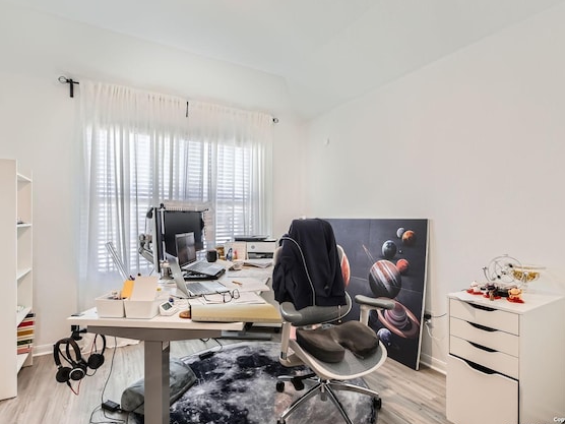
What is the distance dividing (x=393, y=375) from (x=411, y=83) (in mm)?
2587

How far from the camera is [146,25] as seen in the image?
270cm

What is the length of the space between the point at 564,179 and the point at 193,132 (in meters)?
3.28

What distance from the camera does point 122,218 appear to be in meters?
3.02

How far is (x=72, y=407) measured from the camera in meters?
1.98

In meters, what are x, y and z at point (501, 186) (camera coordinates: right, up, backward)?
(1.58, 0.18, -2.21)

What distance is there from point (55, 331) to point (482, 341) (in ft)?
11.5

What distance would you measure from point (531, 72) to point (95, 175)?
3674 millimetres

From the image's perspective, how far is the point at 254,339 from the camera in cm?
313

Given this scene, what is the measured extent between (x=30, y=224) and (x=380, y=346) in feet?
9.84

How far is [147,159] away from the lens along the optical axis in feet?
10.5

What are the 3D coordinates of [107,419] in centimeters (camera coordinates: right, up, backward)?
(-111, -132, -186)

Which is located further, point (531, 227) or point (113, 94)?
point (113, 94)

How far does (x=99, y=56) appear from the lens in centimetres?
286

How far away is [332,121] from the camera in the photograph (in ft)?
12.5

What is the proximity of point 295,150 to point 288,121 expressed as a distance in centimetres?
42

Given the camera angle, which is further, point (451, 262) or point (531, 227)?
point (451, 262)

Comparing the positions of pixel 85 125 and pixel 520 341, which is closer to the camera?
pixel 520 341

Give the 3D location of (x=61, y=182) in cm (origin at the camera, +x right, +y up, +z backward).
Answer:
(-214, 28, -284)

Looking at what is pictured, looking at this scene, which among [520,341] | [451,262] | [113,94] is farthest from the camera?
[113,94]

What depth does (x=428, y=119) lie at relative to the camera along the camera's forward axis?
270cm

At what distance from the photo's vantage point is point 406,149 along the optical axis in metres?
2.88

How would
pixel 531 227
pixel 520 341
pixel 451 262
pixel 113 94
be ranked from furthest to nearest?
1. pixel 113 94
2. pixel 451 262
3. pixel 531 227
4. pixel 520 341
